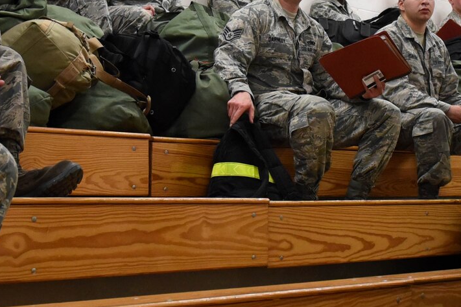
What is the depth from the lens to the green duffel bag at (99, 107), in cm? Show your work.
Edge pixels: (49, 122), (150, 128)
Actual span across the line of sight ~ 33.6 cm
Apparent span = sqrt((150 - 49)**2 + (128 - 122)**2) = 101 px
Focal length ~ 980 px
Distance from the camera = focal length * actual span / apparent span = 980 * 33.6 / 101 = 326.0 cm
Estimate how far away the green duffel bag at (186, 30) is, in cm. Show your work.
Edge pixels: (160, 22), (209, 65)
Actual span across the line of sight ~ 28.2 cm
Apparent span = sqrt((209 - 160)**2 + (65 - 22)**2) = 65 px
Distance from the camera = focal length * actual span / apparent span = 980 * 28.2 / 65 = 425.2 cm
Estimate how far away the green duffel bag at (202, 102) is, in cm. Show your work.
Edge pixels: (197, 61), (197, 138)
Actual span across the line of sight ~ 28.1 cm
Apparent span = 138 - 61 = 77 px
Distance from the camera = focal length * actual span / apparent span = 980 * 28.1 / 77 = 357.6 cm
